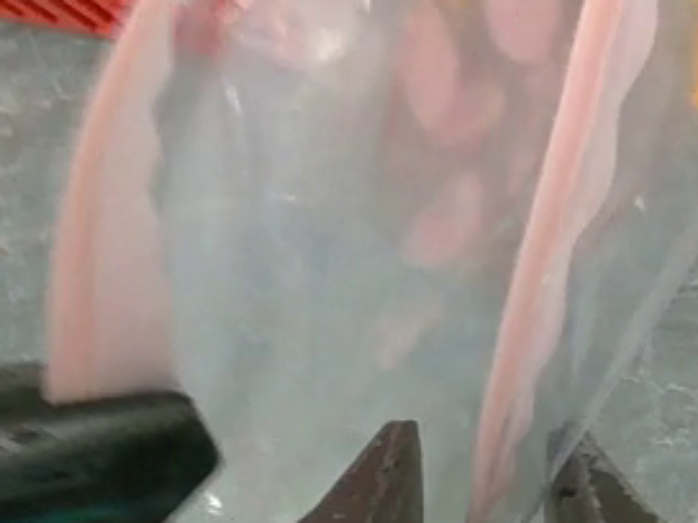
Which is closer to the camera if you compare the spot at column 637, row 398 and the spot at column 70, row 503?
spot at column 70, row 503

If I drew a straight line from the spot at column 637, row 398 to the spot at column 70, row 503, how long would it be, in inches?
10.9

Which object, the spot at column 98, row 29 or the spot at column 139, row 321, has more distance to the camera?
spot at column 98, row 29

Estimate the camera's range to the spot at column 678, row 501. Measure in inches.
13.7

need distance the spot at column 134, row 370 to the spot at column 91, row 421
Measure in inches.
0.4

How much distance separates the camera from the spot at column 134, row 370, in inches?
4.8

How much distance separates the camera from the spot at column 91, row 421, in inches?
4.5

